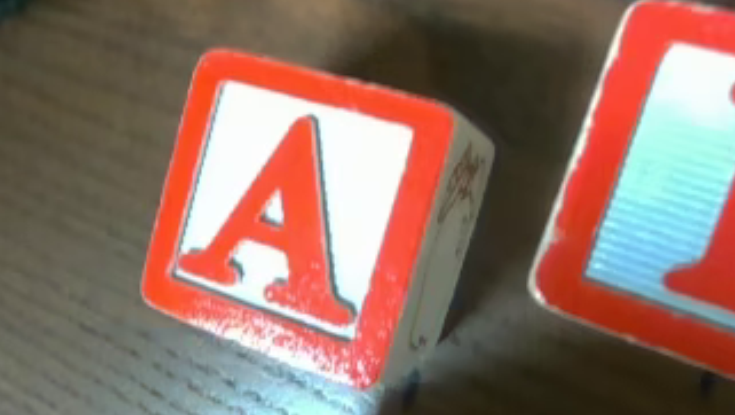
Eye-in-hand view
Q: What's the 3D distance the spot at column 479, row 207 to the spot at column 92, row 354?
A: They're about 66 mm apart.
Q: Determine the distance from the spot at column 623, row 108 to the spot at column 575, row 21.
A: Approximately 34 mm.
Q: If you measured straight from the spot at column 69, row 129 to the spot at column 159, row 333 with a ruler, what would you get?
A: Just about 37 mm.
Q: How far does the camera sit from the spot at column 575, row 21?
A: The camera is 97 mm from the spot at column 575, row 21.
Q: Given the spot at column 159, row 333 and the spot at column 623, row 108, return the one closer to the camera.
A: The spot at column 623, row 108 sits closer.
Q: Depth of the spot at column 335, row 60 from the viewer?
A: It's about 106 mm away.
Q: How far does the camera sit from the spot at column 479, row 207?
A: Somewhere near 100 mm.
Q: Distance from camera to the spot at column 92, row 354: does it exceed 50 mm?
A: Yes
